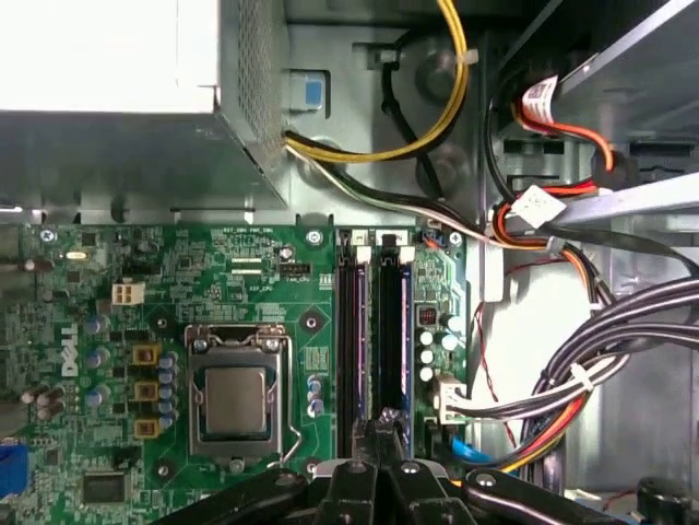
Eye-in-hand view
| the motherboard @ 131,327 depth (centimetres) | 21.8 |
| which farther pixel 560,503 or pixel 504,319 | pixel 504,319 |
| 3D distance between pixel 110,101 and the motherboard @ 131,327 (centimetres) | 16.6 |
| distance camera to pixel 110,101 (centimetres) | 7.8 |
| camera-to-pixel 415,445 distance (centimetres) | 22.1 |
| depth to pixel 306,388 (centimetres) | 22.3 |
| 3D dist pixel 415,445 to pixel 560,503 (centimetres) | 13.9 |
